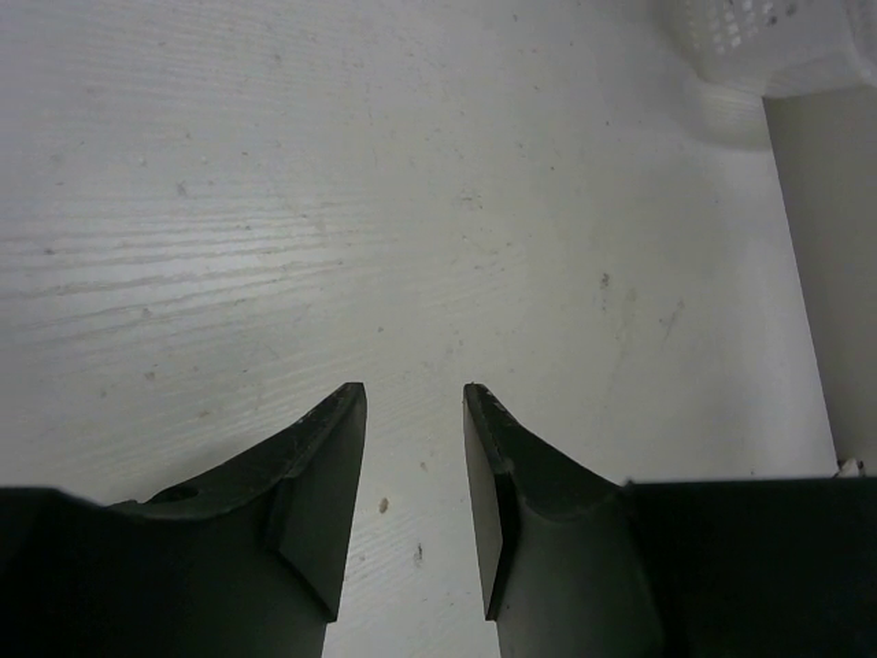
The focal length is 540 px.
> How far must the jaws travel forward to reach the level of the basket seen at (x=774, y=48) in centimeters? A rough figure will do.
approximately 35 cm
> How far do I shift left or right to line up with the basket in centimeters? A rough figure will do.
right: 27 cm
